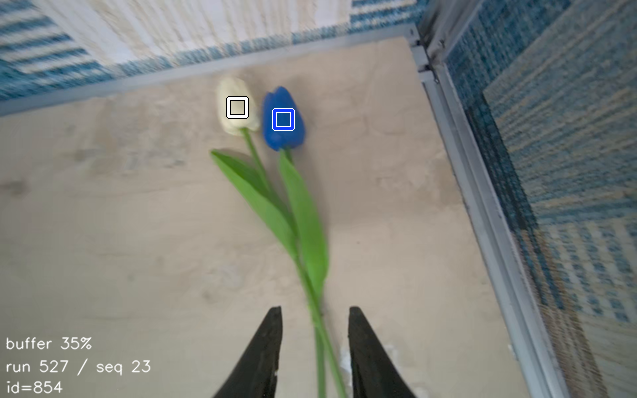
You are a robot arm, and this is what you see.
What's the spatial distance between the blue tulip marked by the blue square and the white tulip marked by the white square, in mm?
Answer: 38
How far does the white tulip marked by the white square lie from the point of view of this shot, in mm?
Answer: 173
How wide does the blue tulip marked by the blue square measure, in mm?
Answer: 31
